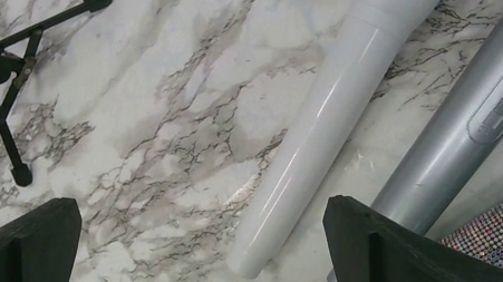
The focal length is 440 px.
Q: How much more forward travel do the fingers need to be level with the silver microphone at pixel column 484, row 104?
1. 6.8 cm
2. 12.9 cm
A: 1
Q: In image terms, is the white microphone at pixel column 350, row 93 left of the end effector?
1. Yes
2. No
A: 2
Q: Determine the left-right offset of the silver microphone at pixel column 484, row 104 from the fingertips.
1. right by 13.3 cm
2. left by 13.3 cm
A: 1
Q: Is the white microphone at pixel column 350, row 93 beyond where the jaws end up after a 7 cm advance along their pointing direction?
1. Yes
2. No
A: 1
